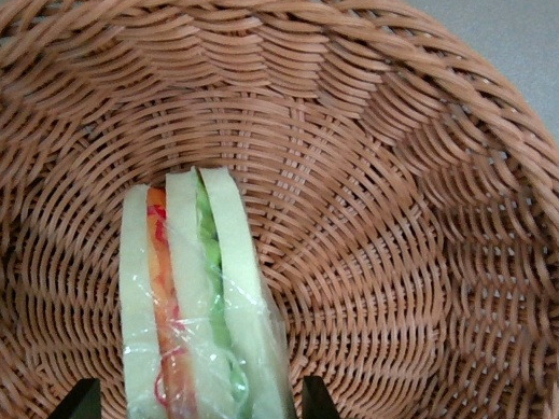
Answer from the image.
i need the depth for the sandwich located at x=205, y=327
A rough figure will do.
13 cm
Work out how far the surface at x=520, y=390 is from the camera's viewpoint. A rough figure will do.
18 cm
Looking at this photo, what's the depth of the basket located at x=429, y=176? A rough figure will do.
18 cm
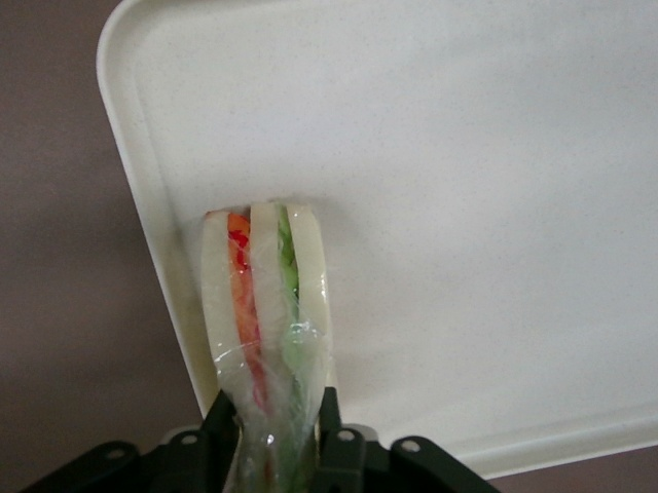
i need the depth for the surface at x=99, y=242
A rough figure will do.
19 cm
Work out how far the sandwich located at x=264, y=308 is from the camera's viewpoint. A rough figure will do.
15 cm
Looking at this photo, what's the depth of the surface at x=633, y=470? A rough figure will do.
25 cm
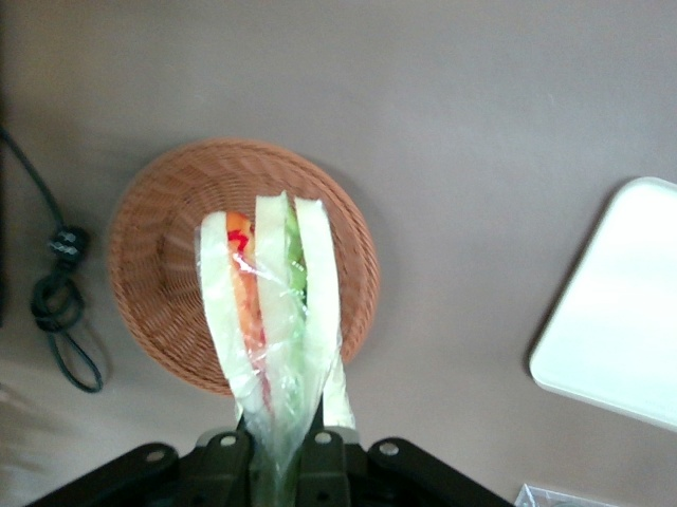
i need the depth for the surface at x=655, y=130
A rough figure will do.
43 cm
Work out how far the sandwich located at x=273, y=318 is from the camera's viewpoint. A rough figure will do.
14 cm
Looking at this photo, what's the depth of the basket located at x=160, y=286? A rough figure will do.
49 cm
